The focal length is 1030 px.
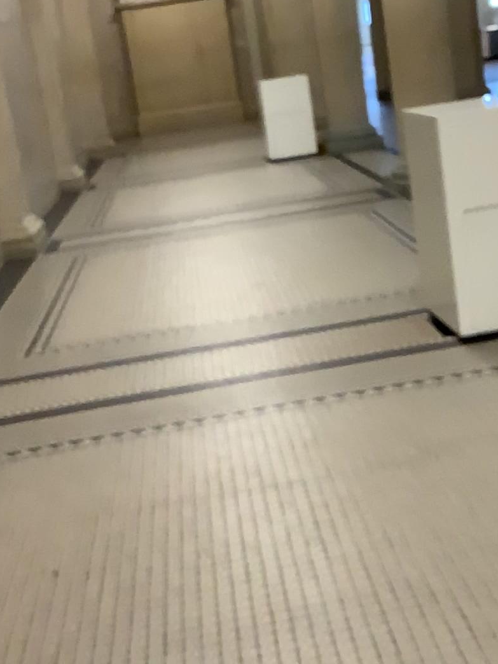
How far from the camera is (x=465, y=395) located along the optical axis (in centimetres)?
386

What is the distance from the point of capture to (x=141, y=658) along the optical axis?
251cm

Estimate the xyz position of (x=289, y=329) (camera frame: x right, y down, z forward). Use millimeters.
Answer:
(193, -14, 4932)

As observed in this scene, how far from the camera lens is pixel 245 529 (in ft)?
10.0

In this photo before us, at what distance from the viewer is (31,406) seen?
4486 mm

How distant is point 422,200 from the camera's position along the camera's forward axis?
4503 mm

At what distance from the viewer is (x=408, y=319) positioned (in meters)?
4.82

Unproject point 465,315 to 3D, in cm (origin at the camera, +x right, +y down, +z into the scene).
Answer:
(94, -7, 444)

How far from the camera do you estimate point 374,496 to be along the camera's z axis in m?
3.14

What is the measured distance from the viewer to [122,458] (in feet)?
12.4

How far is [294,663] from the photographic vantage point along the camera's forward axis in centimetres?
239
